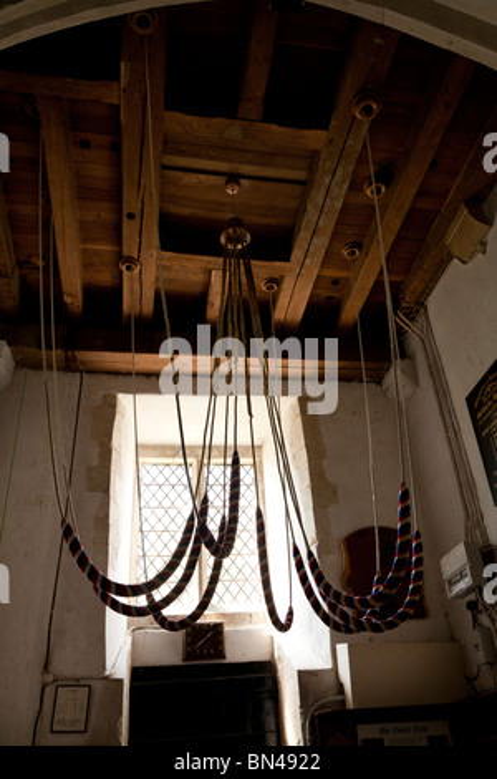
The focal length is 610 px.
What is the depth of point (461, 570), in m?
3.199
